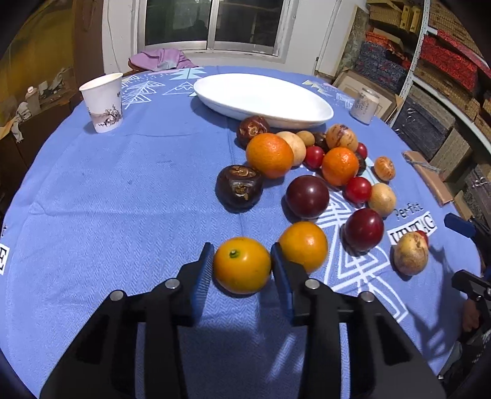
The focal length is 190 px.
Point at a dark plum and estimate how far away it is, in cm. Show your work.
Pixel: (307, 196)
Edge pixels: (291, 181), (323, 212)
Apparent size = √((323 - 291)² + (212 - 181)²) = 45 px
Actual size ≈ 3.8 cm
Distance from the camera = focal length · actual size / apparent size = 190 · 3.8 / 45 = 16.0 cm
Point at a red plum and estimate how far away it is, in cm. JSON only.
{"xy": [364, 229], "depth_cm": 13.4}
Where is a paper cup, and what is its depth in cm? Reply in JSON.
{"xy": [103, 103], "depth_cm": 18.8}
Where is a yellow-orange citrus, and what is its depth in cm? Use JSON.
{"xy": [241, 265], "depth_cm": 10.0}
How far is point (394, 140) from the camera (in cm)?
36.9
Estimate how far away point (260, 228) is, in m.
0.156
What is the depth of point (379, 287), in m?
0.124
